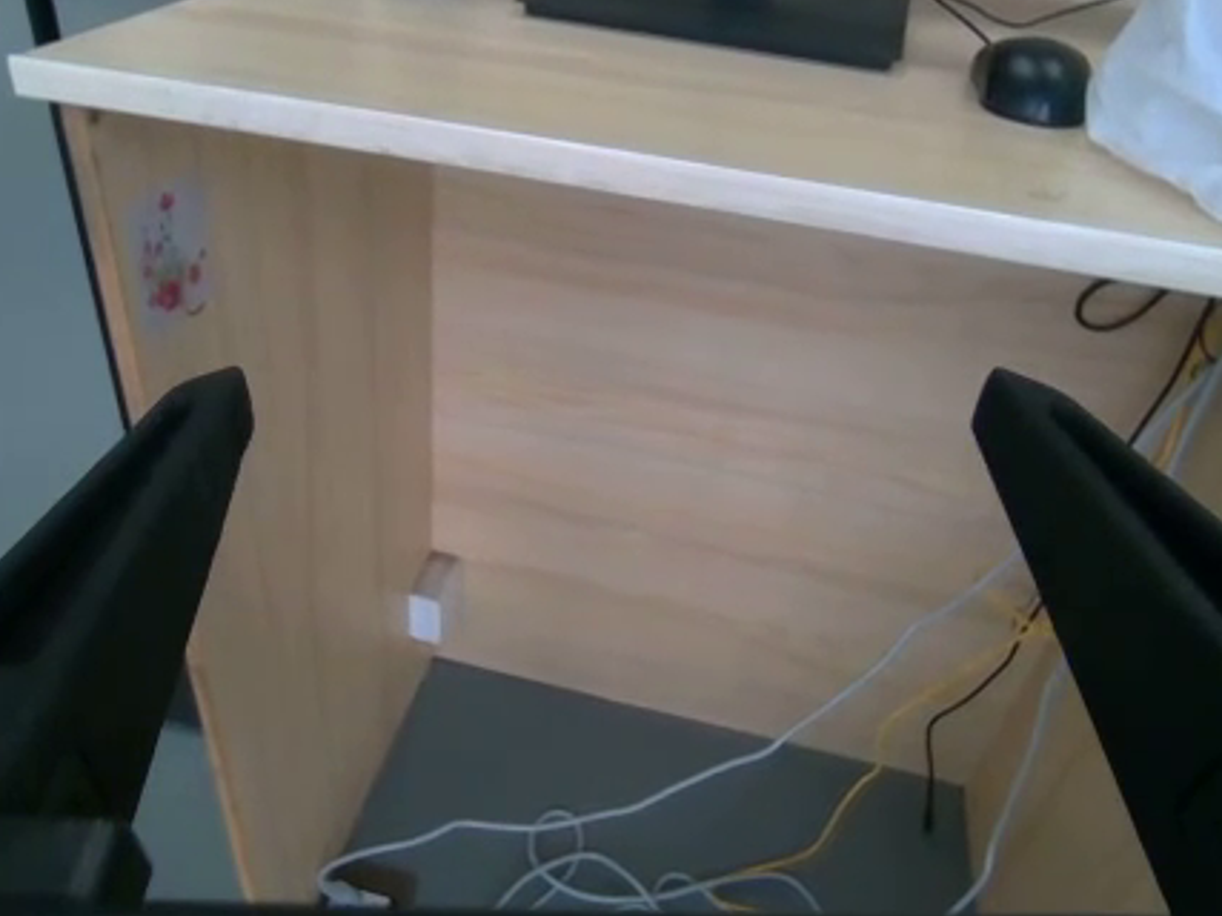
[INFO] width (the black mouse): 5cm
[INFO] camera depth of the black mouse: 44cm
